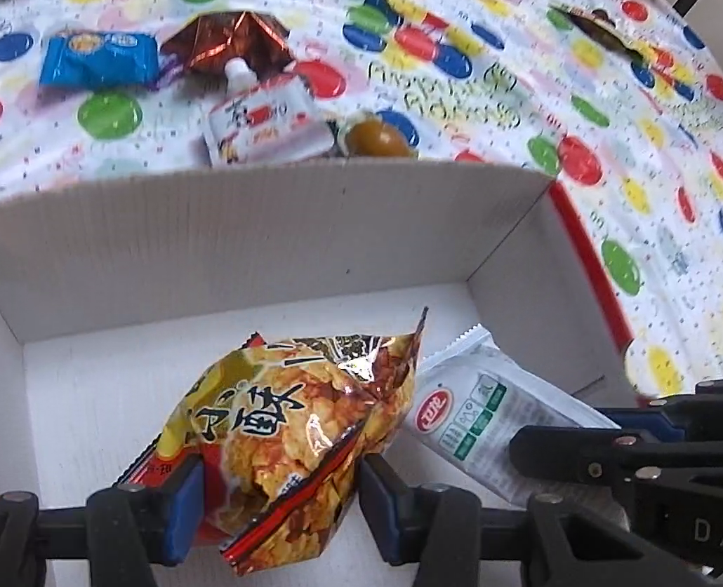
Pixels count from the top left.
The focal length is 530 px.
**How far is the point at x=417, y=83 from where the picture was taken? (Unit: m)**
roughly 0.437 meters

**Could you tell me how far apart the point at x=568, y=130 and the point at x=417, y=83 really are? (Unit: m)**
roughly 0.163 meters

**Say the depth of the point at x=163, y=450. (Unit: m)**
roughly 0.141 meters

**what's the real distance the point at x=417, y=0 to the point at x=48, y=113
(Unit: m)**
roughly 0.411 meters

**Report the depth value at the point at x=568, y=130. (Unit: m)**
roughly 0.476 meters

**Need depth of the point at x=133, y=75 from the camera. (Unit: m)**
roughly 0.318 meters

